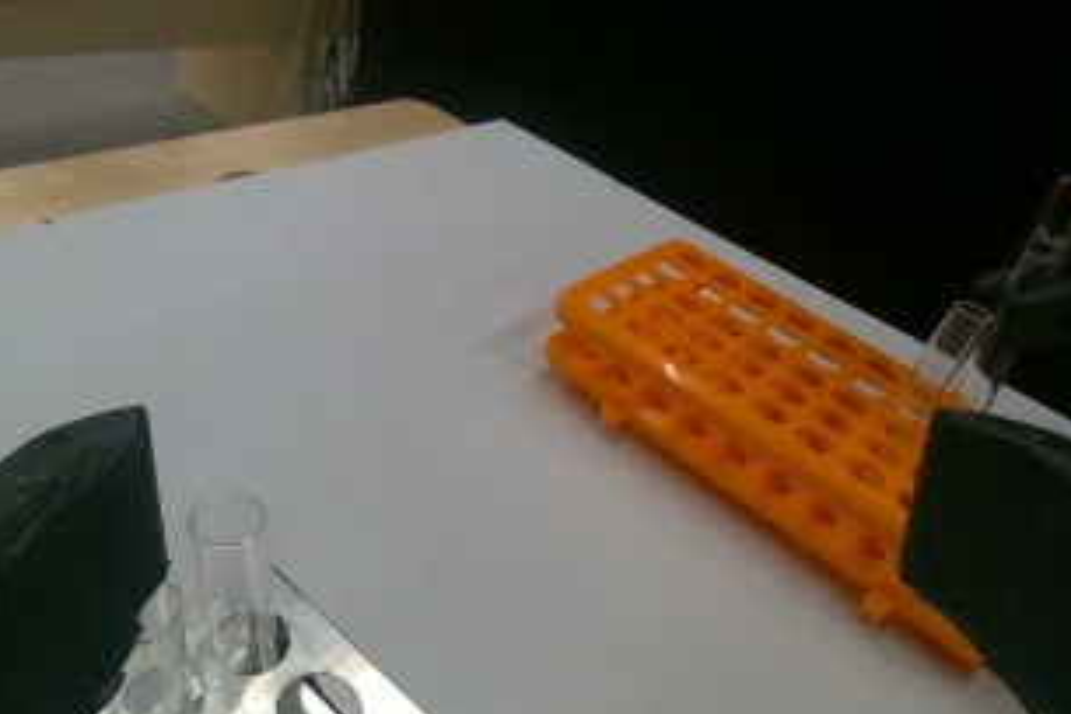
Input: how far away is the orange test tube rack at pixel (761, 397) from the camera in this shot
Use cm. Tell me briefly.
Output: Roughly 33.4 cm from the viewpoint.
